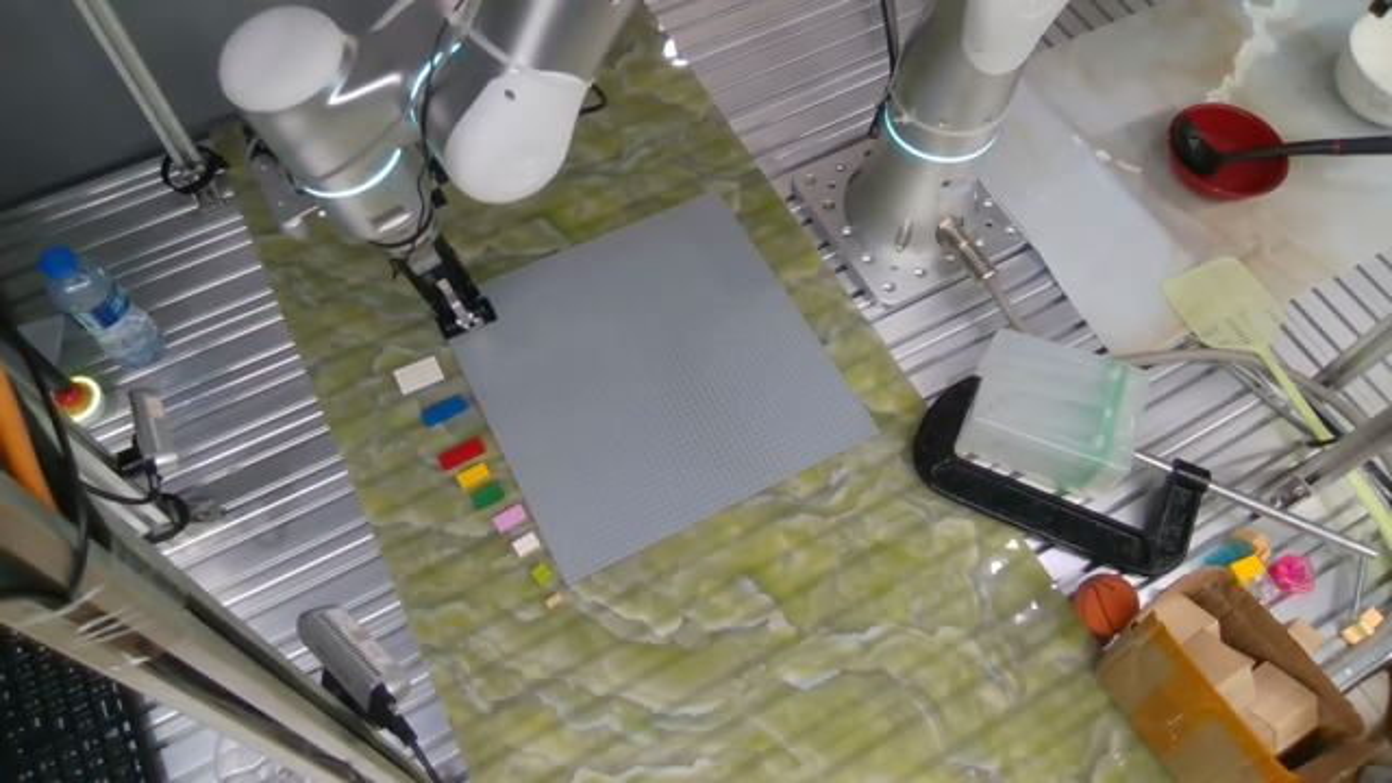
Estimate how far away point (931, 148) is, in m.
1.069
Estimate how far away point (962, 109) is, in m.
1.014
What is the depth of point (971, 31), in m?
0.916
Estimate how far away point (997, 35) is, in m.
0.919
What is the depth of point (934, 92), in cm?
100.8
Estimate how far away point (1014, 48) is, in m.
0.948
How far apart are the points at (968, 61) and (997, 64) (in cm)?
2.9
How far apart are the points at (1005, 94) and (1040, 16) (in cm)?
10.8
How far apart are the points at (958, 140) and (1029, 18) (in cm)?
16.1
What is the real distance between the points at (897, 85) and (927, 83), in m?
0.055
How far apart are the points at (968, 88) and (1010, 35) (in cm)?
7.2
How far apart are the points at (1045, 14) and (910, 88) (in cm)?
15.3
